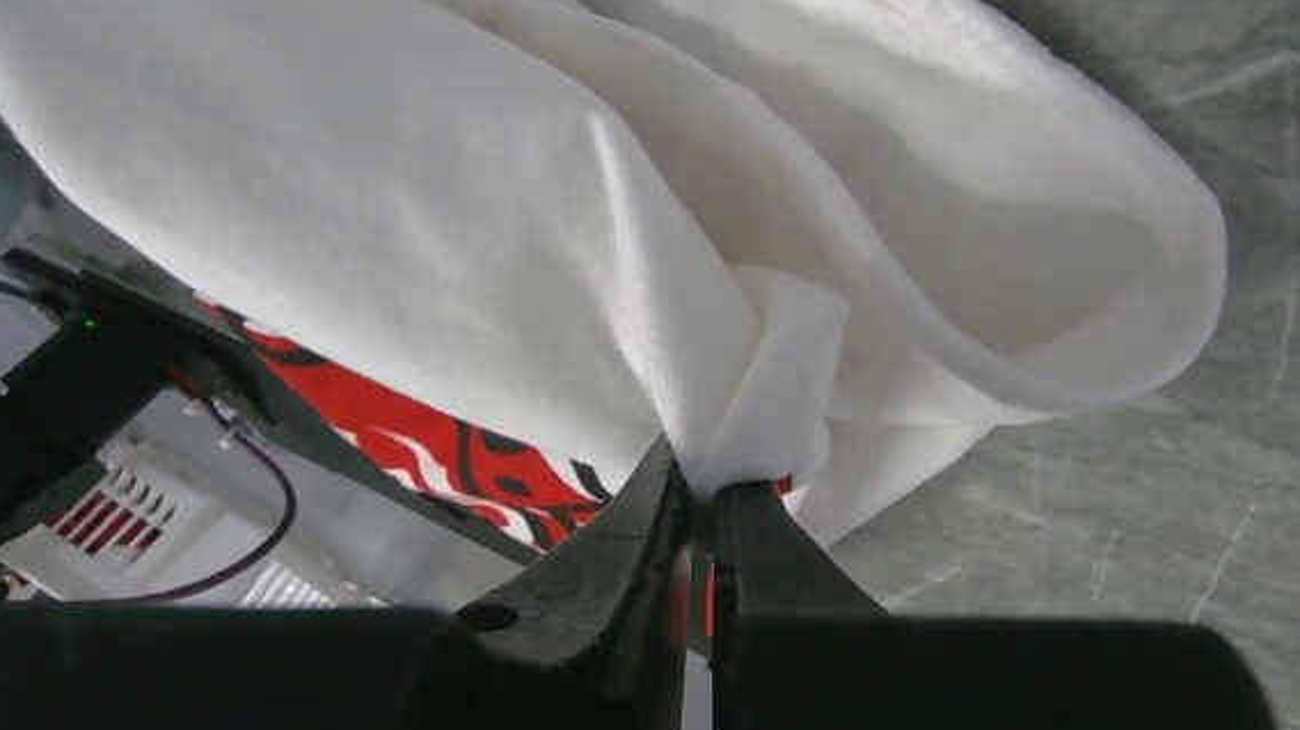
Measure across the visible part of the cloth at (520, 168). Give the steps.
Physical size ≈ 18.2 cm
Edge pixels: (44, 168), (1186, 168)
Size in the image = 1186 − 44 = 1142 px
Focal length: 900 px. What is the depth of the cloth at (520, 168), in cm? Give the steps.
Distance from the camera = focal length × physical size ÷ size in the image = 900 × 18.2 ÷ 1142 = 14.3 cm
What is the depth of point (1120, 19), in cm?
12.0
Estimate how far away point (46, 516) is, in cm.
48.6
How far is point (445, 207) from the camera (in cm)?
14.5
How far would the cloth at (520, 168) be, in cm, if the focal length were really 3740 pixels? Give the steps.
Distance from the camera = focal length × physical size ÷ size in the image = 3740 × 18.2 ÷ 1142 = 59.6 cm
